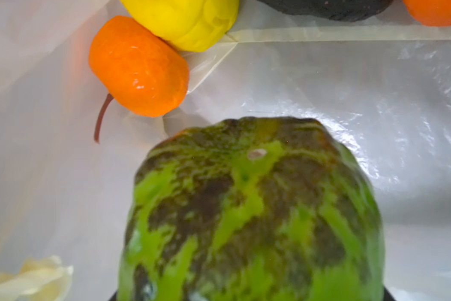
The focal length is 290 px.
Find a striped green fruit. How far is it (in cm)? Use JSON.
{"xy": [251, 223], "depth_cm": 5.9}
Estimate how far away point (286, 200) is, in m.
0.062
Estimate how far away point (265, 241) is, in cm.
5.8
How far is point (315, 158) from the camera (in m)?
0.073
